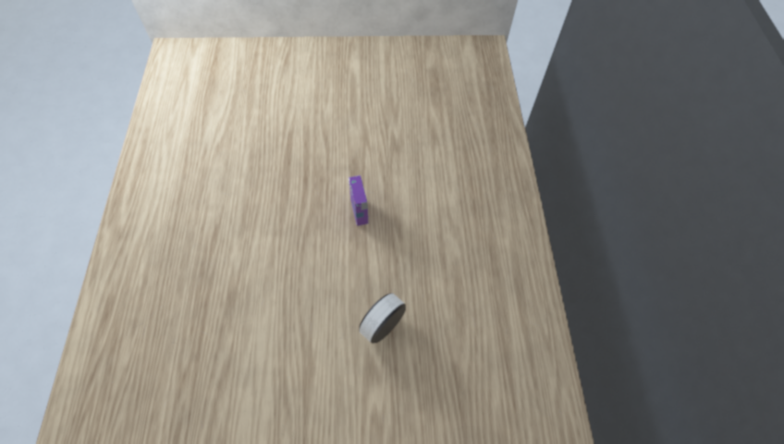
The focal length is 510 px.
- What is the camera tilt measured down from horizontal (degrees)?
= 60
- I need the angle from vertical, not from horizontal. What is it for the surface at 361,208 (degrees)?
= 0
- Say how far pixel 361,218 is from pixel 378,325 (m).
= 0.236
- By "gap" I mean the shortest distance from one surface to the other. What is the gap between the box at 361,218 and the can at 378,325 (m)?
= 0.171
